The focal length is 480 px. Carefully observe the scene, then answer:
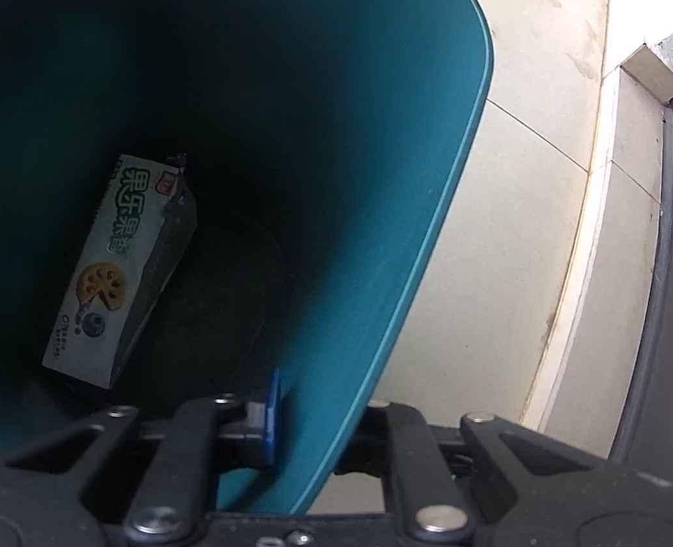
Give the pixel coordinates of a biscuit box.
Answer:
(125, 273)

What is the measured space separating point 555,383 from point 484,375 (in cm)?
6.4

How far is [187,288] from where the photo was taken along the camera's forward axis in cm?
31.0

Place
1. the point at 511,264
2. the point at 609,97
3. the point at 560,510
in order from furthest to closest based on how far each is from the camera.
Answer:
the point at 609,97, the point at 511,264, the point at 560,510

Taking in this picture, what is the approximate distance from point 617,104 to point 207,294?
51.5 cm

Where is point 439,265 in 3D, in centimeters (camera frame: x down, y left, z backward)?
(-0.7, -9.0, -41.1)

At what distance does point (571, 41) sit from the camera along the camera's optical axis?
0.565 m

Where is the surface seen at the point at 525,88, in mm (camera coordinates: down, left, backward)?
(-216, -225, -504)

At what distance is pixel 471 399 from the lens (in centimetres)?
38.4

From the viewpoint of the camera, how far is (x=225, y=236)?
32.0cm

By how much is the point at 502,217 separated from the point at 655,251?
195 mm

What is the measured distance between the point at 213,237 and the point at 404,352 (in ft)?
0.575

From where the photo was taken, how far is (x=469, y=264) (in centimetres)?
42.0

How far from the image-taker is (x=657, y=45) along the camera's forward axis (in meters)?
0.463

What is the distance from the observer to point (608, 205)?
0.437 metres

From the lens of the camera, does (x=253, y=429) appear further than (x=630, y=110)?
No

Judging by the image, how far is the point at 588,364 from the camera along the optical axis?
0.382m

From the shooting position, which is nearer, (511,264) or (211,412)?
(211,412)
